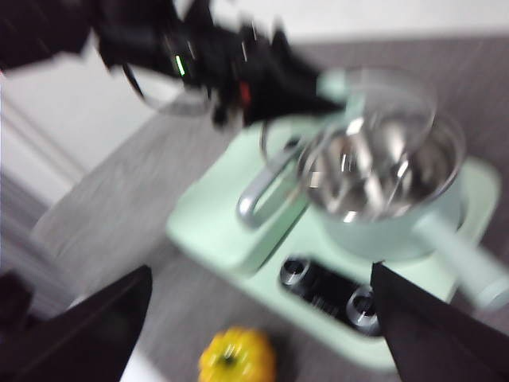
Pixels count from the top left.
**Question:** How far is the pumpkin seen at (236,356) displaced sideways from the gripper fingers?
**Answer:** The left/right gap between the gripper fingers and the pumpkin seen at (236,356) measures 26 millimetres left.

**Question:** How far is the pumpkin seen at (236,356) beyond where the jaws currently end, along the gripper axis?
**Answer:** Looking down the gripper's axis, the fingertips are behind the pumpkin seen at (236,356) by 183 millimetres.

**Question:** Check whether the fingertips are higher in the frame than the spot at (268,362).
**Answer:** Yes.

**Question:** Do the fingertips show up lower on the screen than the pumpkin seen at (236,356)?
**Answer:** No.

